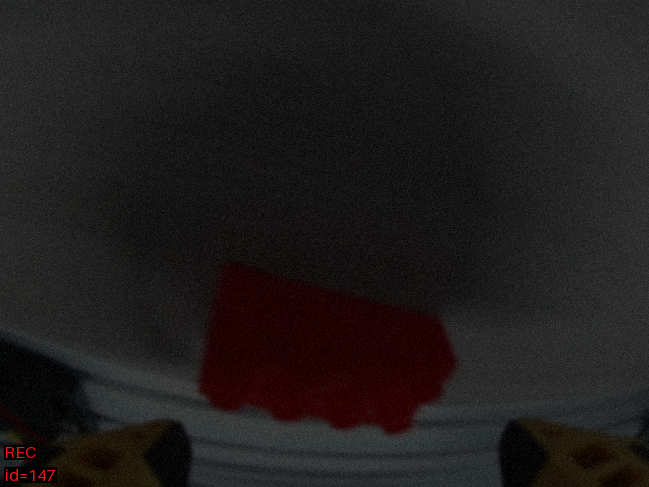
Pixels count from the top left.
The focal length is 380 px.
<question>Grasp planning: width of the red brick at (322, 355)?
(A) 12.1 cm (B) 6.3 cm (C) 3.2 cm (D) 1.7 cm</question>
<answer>C</answer>
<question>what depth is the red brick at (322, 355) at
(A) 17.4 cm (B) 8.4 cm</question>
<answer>B</answer>
